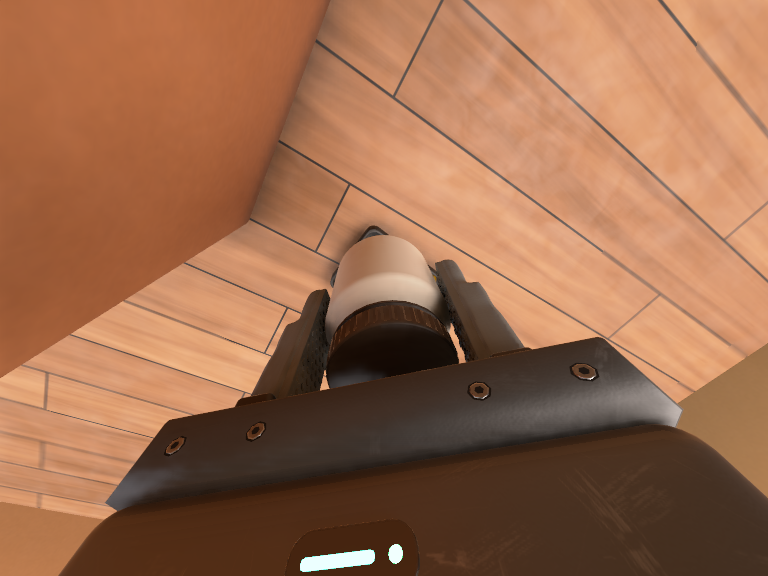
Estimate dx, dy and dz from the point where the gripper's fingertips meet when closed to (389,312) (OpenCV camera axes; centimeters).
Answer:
(0.2, 0.7, -5.6)

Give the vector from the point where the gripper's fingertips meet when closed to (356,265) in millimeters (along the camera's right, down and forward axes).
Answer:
(-13, -12, -20)

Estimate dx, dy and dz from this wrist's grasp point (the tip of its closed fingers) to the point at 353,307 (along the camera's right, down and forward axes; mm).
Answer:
(-12, 7, -42)

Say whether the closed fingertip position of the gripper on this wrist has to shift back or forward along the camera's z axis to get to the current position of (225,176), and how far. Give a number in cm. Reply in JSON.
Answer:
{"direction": "forward", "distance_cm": 4.2}

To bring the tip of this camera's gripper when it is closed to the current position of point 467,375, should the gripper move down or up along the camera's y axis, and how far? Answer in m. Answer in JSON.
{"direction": "down", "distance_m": 0.018}

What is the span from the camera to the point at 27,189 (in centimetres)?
7.8

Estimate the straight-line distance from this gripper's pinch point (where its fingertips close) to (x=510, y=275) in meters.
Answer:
0.262

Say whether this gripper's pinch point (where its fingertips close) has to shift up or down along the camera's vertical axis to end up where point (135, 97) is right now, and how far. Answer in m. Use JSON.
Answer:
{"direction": "up", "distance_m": 0.070}

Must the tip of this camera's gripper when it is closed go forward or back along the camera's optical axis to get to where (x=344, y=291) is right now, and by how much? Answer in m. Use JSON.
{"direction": "back", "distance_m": 0.036}

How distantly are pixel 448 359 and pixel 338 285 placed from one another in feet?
0.199

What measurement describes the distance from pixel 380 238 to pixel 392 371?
0.083 meters

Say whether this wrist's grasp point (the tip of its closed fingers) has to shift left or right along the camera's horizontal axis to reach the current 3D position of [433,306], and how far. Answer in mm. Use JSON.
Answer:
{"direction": "right", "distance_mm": 21}

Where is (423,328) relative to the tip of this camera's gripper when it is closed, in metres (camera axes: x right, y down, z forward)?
(0.014, 0.012, -0.060)

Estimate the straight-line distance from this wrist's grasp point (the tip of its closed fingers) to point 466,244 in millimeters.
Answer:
213

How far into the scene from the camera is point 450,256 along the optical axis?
13.33 inches

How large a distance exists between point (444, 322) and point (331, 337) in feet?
0.166

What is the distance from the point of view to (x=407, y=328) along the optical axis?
0.304 feet

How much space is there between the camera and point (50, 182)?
84 millimetres

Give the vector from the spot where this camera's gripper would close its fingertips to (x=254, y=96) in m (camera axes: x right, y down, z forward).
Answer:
(-0.086, -0.128, 0.026)

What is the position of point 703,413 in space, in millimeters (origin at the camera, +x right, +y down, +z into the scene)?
(762, 299, 646)
